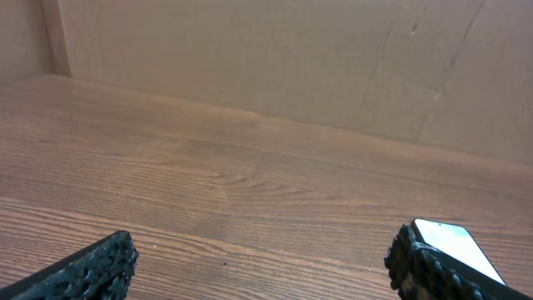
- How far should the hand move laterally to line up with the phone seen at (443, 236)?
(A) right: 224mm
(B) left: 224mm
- A
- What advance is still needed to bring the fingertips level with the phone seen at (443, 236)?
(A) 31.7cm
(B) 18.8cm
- B
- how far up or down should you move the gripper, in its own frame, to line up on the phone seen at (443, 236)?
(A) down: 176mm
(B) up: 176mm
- A
